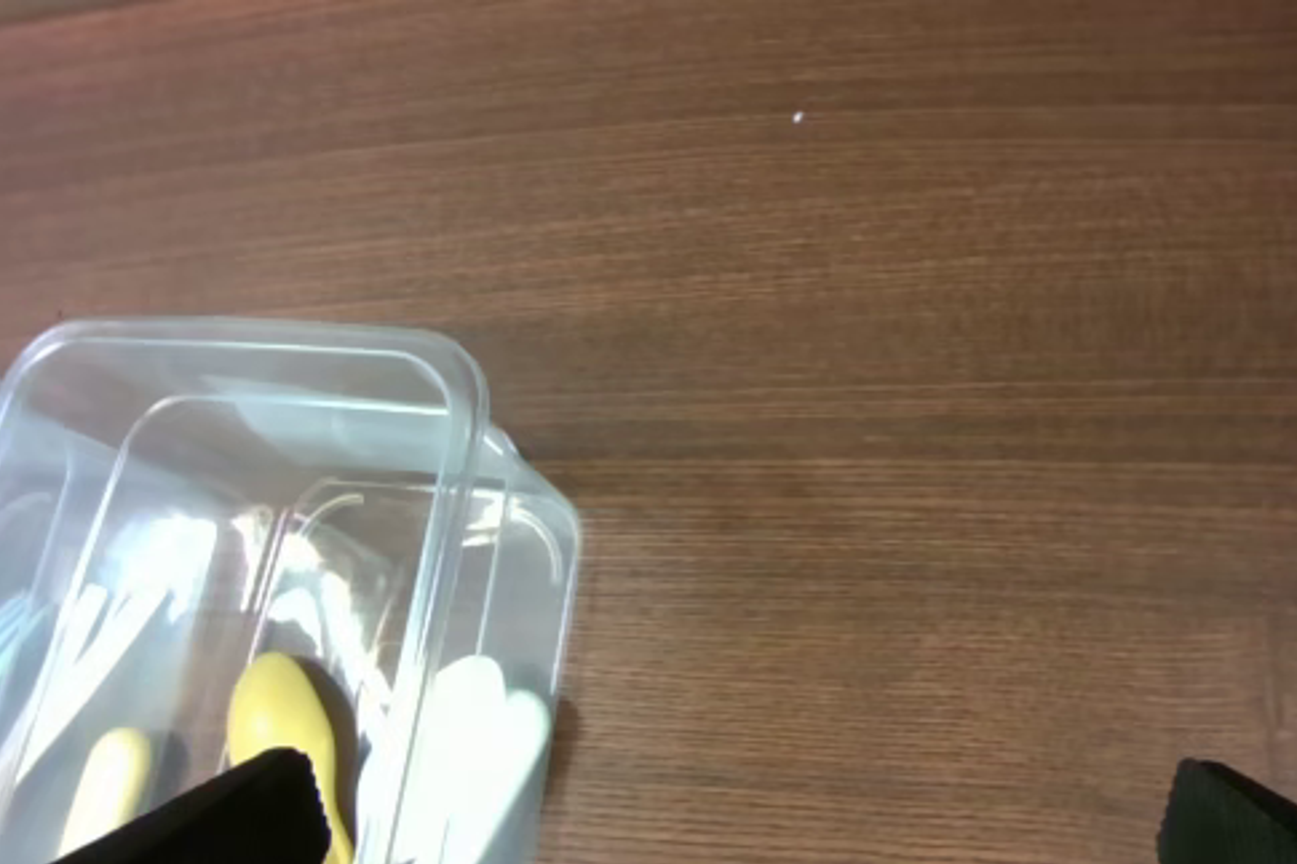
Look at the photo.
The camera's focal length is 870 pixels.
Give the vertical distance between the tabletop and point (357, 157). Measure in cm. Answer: around 0.0 centimetres
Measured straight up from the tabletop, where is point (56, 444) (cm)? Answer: around 8.4 centimetres
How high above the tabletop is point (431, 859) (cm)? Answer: around 1.6 centimetres
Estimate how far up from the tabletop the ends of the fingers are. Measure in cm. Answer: around 16.0 centimetres
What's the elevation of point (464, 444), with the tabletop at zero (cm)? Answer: around 9.9 centimetres
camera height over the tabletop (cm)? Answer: around 25.9 centimetres
